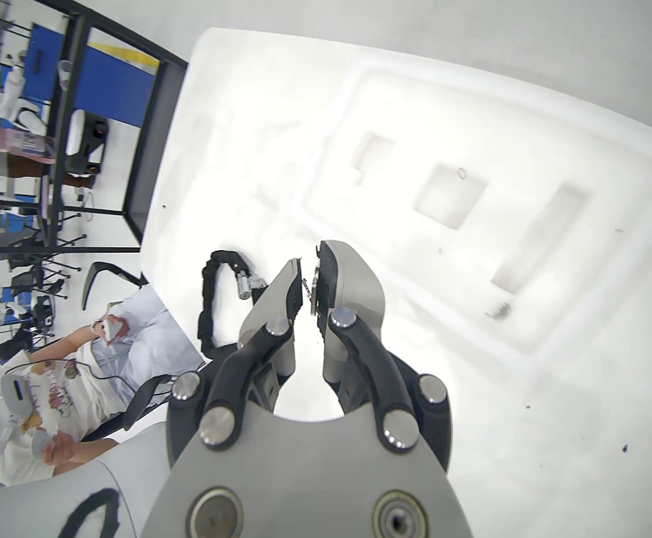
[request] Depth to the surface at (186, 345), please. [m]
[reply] 0.695 m
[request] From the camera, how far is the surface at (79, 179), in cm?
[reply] 300.7 cm
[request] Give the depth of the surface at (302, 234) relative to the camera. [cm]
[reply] 36.2 cm
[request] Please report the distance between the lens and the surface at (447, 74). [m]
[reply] 0.214 m
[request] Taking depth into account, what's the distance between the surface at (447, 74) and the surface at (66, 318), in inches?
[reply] 222.7 in
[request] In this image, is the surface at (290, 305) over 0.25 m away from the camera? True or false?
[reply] false
